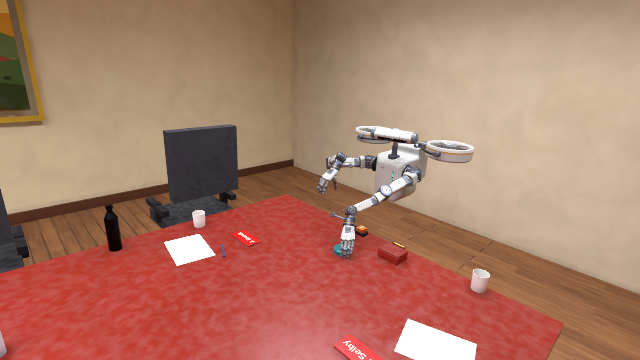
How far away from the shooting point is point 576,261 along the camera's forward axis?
3296 mm

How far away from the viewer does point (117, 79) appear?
13.061 feet

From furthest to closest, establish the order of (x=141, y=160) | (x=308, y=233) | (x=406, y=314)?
1. (x=141, y=160)
2. (x=308, y=233)
3. (x=406, y=314)

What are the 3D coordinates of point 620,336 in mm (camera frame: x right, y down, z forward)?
(2184, 1137, 2498)

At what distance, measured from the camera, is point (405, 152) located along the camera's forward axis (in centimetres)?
238.4

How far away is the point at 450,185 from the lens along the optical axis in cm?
408.0

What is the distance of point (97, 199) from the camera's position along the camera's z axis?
4124 mm

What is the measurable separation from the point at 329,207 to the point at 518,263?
2.182 metres

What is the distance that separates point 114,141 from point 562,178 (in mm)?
4862

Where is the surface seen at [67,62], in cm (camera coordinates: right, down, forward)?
(-266.3, -123.9, 362.6)

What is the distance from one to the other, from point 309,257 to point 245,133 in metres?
3.836

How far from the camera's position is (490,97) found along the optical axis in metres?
3.573

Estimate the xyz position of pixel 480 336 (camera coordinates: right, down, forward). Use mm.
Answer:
(643, 627, 1378)

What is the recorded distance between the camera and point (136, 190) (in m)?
4.408

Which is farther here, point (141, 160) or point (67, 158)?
point (141, 160)

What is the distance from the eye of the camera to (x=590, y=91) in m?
2.978

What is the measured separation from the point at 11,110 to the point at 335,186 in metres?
3.418

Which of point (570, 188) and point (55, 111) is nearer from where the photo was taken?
point (570, 188)

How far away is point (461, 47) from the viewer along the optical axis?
368.7 cm

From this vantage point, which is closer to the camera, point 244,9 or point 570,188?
point 570,188

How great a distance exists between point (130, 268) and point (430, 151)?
1.794 metres

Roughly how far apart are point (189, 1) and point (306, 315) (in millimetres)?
4293

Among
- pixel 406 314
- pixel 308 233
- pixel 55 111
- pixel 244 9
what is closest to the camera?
pixel 406 314
